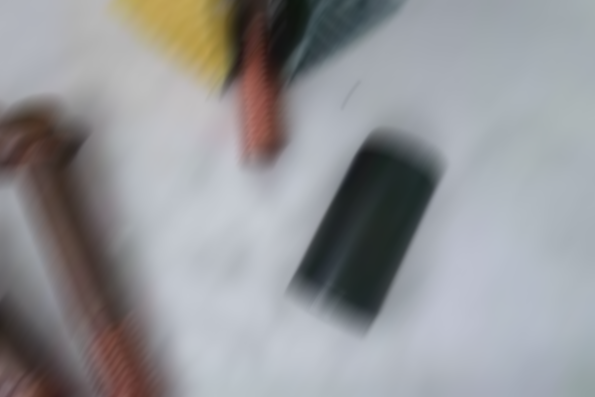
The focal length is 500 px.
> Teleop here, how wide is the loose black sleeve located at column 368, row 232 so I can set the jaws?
19mm
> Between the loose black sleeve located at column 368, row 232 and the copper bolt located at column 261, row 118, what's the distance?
34mm
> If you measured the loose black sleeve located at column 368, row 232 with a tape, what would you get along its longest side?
36mm
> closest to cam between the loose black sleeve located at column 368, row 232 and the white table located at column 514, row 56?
The loose black sleeve
